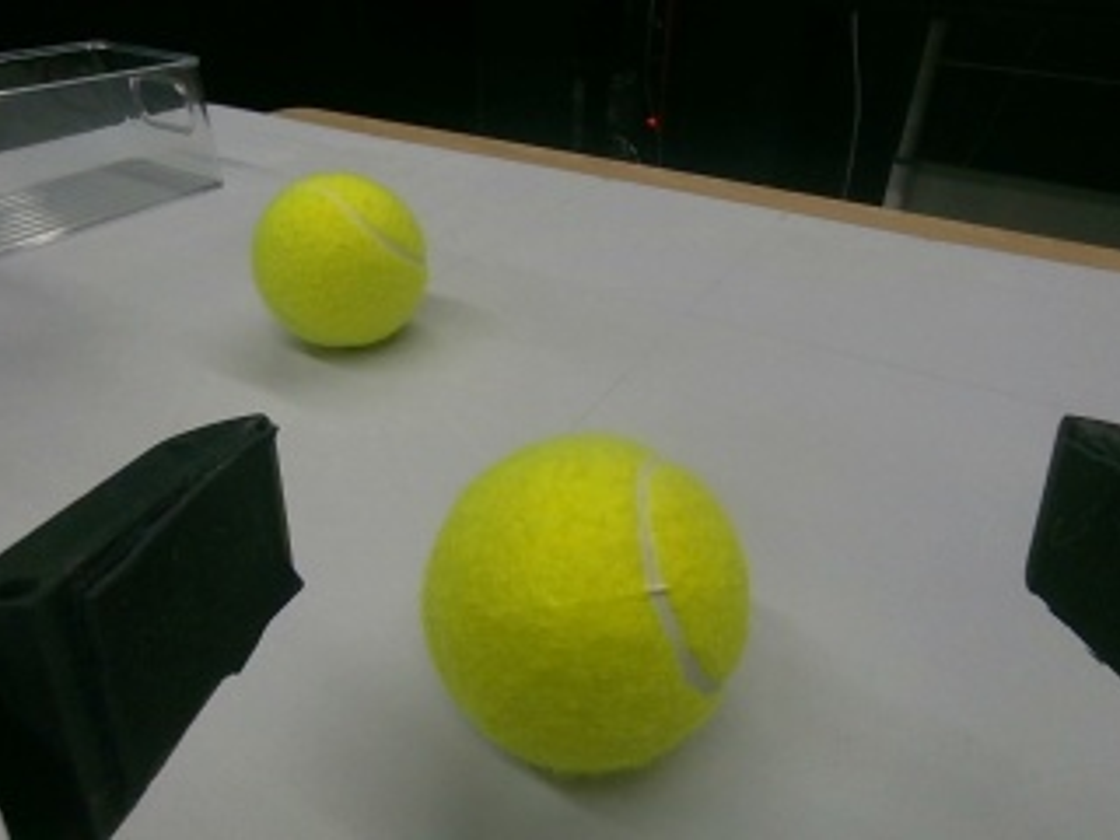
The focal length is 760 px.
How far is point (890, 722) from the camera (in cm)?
17.1
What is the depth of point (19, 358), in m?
0.294
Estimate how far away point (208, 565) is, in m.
0.074
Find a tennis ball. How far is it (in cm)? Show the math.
Pixel: (586, 572)
Opposite edges: (512, 750), (659, 455)
Size in pixels = √((659 - 512)² + (750 - 455)²) = 330 px
Actual size ≈ 6.0 cm
Distance = focal length × actual size / size in pixels = 760 × 6.0 / 330 = 13.8 cm
